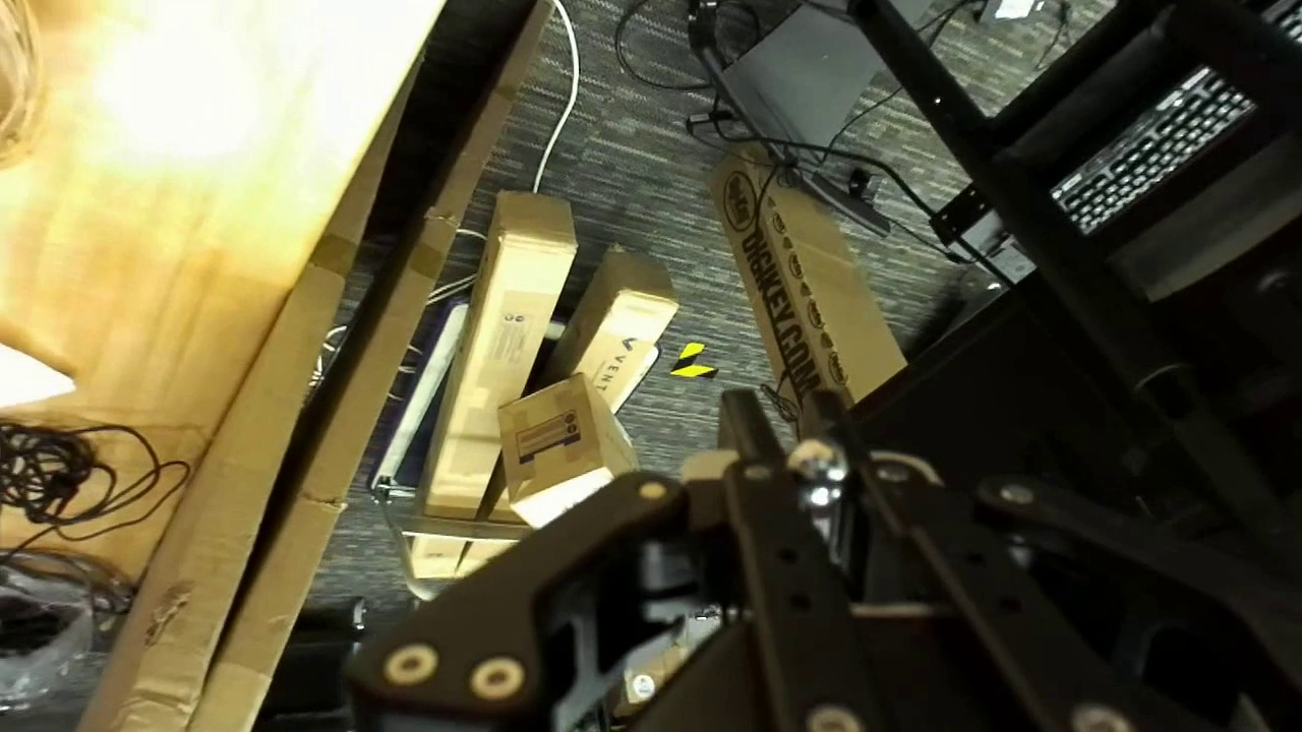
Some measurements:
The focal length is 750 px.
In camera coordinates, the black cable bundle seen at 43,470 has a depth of 71.3 centimetres.
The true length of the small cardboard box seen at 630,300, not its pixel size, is 32.5 centimetres.
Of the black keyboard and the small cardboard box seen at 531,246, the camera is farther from the small cardboard box.
